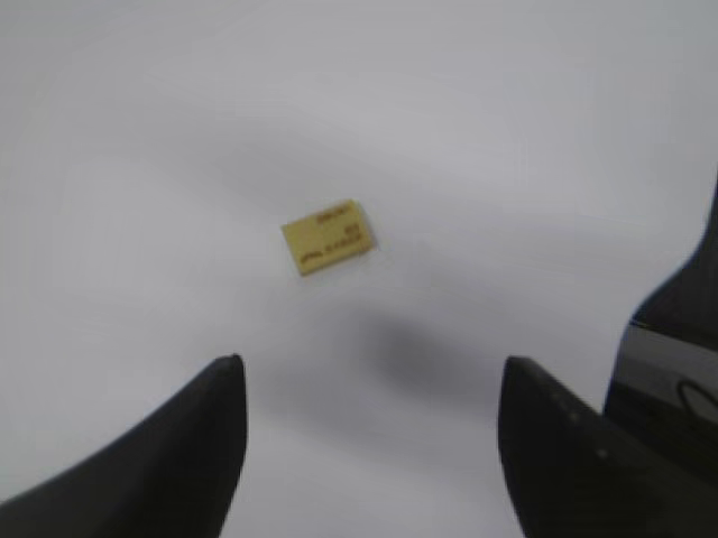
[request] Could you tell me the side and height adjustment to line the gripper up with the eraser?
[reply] left by 1.6cm / up by 0.1cm
